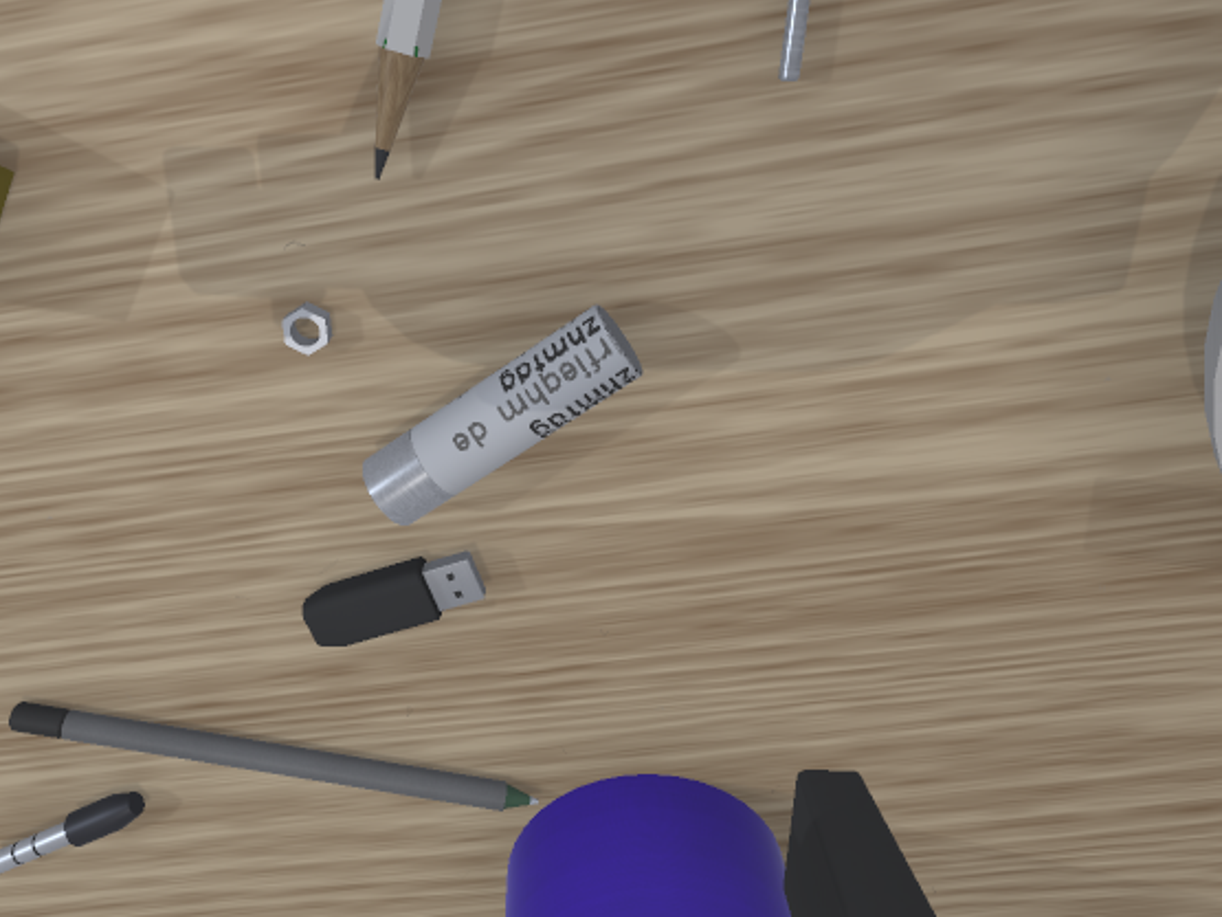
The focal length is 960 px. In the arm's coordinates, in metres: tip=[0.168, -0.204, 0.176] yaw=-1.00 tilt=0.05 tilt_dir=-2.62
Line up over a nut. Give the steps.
Nut: at (297, 337)
Where the gripper would land: (447, 373)
Offset right in the image ≈ -0.034 m
Offset up in the image ≈ 0.009 m
Image right, in the arm's axes = (cos(yaw), sin(yaw)) = (cos(-1.00), sin(-1.00)) = (0.540, -0.841)
Image up, in the arm's axes = (-sin(yaw), cos(yaw)) = (0.841, 0.540)
Move = offset right × image right + offset up × image up = -0.034 × (0.540, -0.841) + 0.009 × (0.841, 0.540) = (-0.011, 0.033) m
Goal = tip + move = (0.168, -0.204) + (-0.011, 0.033) = (0.157, -0.171) m
Length of the move = √((-0.011)² + 0.033²) = 0.035 m
Lined up before the move (within 0.02 m)? 0.035 ≥ 0.02, so no
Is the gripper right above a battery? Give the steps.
Battery: at (502, 416)
Where the gripper would land: (447, 373)
Offset right in the image ≈ 0.013 m
Offset up in the image ≈ -0.002 m
Image right, in the arm's axes = (cos(yaw), sin(yaw)) = (cos(-1.00), sin(-1.00)) = (0.540, -0.841)
Image up, in the arm's axes = (-sin(yaw), cos(yaw)) = (0.841, 0.540)
Move = offset right × image right + offset up × image up = 0.013 × (0.540, -0.841) + (-0.002) × (0.841, 0.540) = (0.005, -0.012) m
Goal = tip + move = (0.168, -0.204) + (0.005, -0.012) = (0.173, -0.216) m
Length of the move = √(0.005² + (-0.012)²) = 0.013 m
Lined up (within 0.02 m)? 0.013 < 0.02, so yes
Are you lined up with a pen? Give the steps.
Pen: at (264, 757)
Where the gripper would land: (447, 373)
Offset right in the image ≈ -0.052 m
Offset up in the image ≈ -0.109 m
Image right, in the arm's axes = (cos(yaw), sin(yaw)) = (cos(-1.00), sin(-1.00)) = (0.540, -0.841)
Image up, in the arm's axes = (-sin(yaw), cos(yaw)) = (0.841, 0.540)
Move = offset right × image right + offset up × image up = -0.052 × (0.540, -0.841) + (-0.109) × (0.841, 0.540) = (-0.120, -0.015) m
Goal = tip + move = (0.168, -0.204) + (-0.120, -0.015) = (0.048, -0.219) m
Length of the move = √((-0.120)² + (-0.015)²) = 0.121 m
Lined up (within 0.02 m)? 0.121 ≥ 0.02, so no
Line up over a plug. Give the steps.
Plug: at (392, 599)
Where the gripper would land: (447, 373)
Offset right in the image ≈ -0.014 m
Offset up in the image ≈ -0.055 m
Image right, in the arm's axes = (cos(yaw), sin(yaw)) = (cos(-1.00), sin(-1.00)) = (0.540, -0.841)
Image up, in the arm's axes = (-sin(yaw), cos(yaw)) = (0.841, 0.540)
Move = offset right × image right + offset up × image up = -0.014 × (0.540, -0.841) + (-0.055) × (0.841, 0.540) = (-0.054, -0.018) m
Goal = tip + move = (0.168, -0.204) + (-0.054, -0.018) = (0.114, -0.222) m
Length of the move = √((-0.054)² + (-0.018)²) = 0.057 m
Lined up before the move (within 0.02 m)? 0.057 ≥ 0.02, so no
